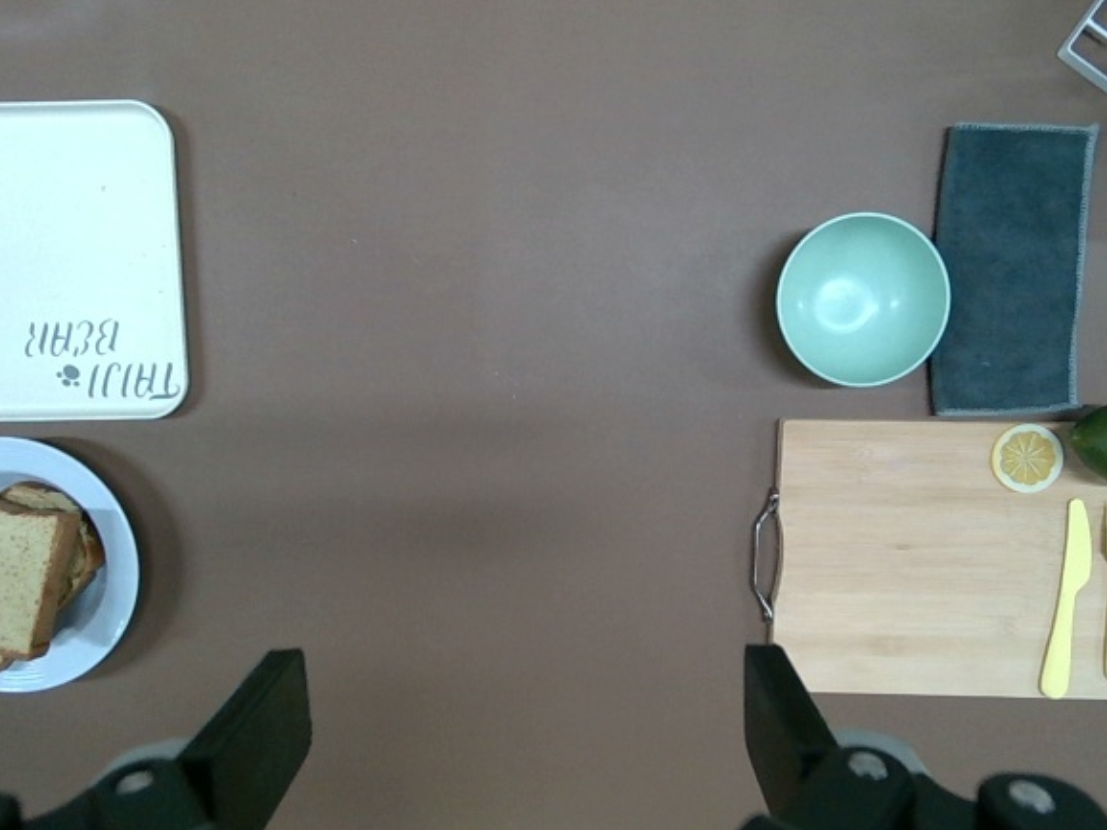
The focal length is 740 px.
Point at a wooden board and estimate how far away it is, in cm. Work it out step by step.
Pixel: (924, 568)
Edges: (967, 695), (974, 423)
Span in pixels = √((974 - 967)² + (695 - 423)²) = 272 px
True span ≈ 23.6 cm
Distance from the camera = focal length · true span / span in pixels = 740 · 23.6 / 272 = 64.2 cm
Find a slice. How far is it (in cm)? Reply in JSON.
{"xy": [18, 549], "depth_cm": 57.9}
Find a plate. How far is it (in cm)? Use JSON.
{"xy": [94, 623], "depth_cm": 62.5}
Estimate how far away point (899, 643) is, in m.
0.630
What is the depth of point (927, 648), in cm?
63.0
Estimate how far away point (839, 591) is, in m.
0.628
